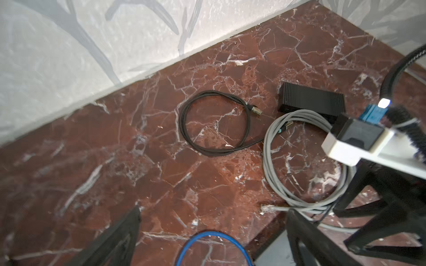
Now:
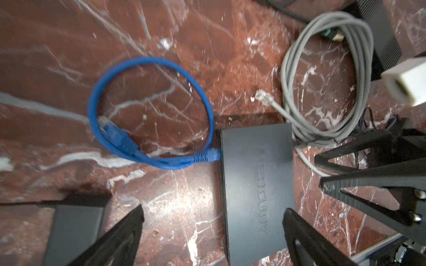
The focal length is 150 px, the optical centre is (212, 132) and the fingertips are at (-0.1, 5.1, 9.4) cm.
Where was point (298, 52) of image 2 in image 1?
[268, 158]
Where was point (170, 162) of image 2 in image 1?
out of view
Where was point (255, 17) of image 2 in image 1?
[232, 162]
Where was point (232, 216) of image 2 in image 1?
out of view
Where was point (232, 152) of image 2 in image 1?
out of view
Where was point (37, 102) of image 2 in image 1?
out of view
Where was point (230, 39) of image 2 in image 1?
[225, 187]
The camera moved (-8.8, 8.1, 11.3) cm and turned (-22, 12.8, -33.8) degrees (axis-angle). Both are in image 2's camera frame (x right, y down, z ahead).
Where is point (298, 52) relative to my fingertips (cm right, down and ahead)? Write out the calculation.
Match in image 1: (268, 158)
Lens distortion: small
Without the rotation = (268, 158) rotated by (22, -12.8, 33.8) degrees = (227, 119)
Parallax in x = 227 - 298 = -71 px
Pixels from centre = 227 - 212 = 15 px
Depth = (focal length * move right - pixels from centre * move ahead) / parallax = (150 * (-8.8) - 15 * 11.3) / (-71) = (-1320 - 169.5) / (-71) = -1489.5 / (-71) = 21.0 cm
Right of the camera ~ 12.2 cm
Down from the camera ~ -10.5 cm
Offset = (right, down, depth) - fingertips = (12.2, -10.5, 21.0) - (-0.1, 5.1, 9.4) = (12.3, -15.6, 11.6) cm
If I closed now, would that point be between the fingertips? no
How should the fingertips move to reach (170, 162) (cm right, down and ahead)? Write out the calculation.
Match in image 1: out of view, so can't triangulate
Depth ~ 15.8 cm
Right of the camera ~ -4.4 cm
Down from the camera ~ 3.0 cm
Offset = (right, down, depth) - fingertips = (-4.4, 3.0, 15.8) - (-0.1, 5.1, 9.4) = (-4.3, -2.1, 6.4) cm
If I closed now, would that point be between the fingertips? no
